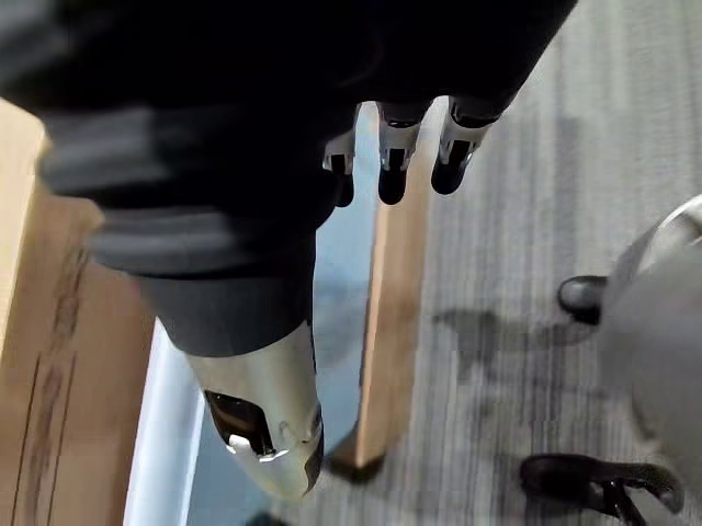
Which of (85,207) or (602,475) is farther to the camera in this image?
(602,475)

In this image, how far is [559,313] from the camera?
0.52 meters

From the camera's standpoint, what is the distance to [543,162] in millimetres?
560

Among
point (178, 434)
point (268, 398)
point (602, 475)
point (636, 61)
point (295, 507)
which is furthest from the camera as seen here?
point (295, 507)

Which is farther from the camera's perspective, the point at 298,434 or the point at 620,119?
the point at 620,119

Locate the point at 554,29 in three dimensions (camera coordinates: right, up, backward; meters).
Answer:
(0.043, 0.050, -0.068)

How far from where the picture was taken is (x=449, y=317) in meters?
0.59

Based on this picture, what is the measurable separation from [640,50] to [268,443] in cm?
76.4

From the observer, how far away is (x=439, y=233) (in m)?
0.62

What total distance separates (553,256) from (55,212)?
1.994 ft

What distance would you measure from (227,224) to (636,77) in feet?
2.40

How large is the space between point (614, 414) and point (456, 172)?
53.6cm

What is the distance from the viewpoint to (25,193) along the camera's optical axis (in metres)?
0.13

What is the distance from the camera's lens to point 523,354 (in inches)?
21.18

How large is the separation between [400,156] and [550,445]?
0.56 meters

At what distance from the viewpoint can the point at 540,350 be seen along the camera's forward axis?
52.9 centimetres

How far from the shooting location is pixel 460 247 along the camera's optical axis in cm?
60.1

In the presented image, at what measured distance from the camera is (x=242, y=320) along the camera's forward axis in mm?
59

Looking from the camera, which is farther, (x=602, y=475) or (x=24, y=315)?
(x=602, y=475)

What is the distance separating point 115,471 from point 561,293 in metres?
0.58

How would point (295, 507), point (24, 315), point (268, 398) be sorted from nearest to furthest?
point (268, 398) → point (24, 315) → point (295, 507)

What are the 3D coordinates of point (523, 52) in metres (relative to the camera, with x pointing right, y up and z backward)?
(0.037, 0.045, -0.067)

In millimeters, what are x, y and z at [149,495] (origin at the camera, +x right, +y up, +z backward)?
(-90, -103, -154)
